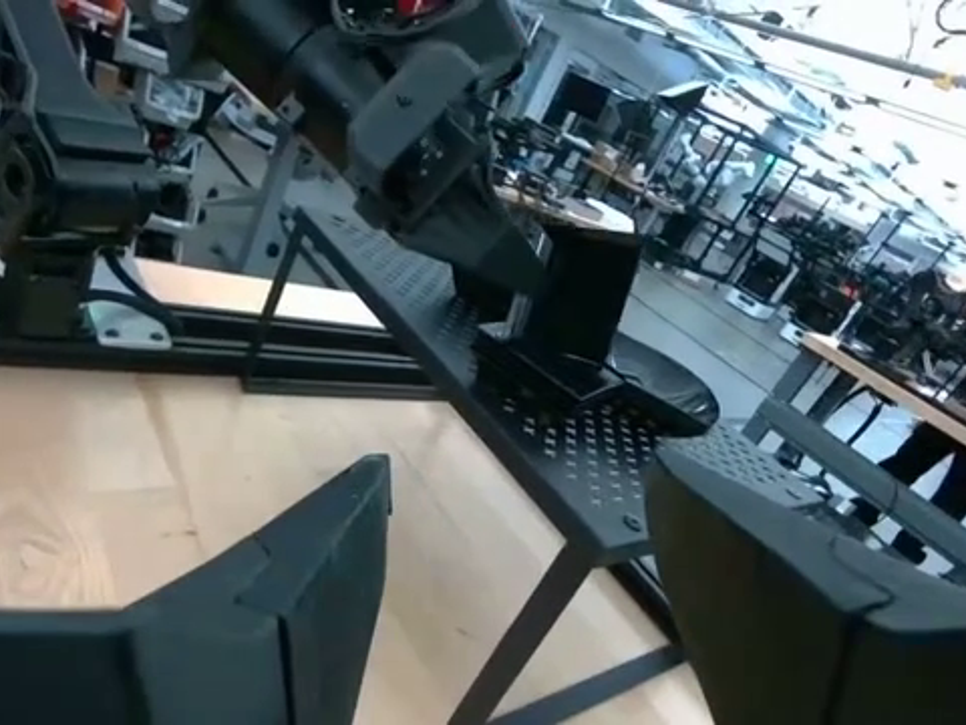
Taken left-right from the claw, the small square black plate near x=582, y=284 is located 0.053 m to the right.
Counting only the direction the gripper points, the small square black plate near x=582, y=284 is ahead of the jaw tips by 0.213 m.
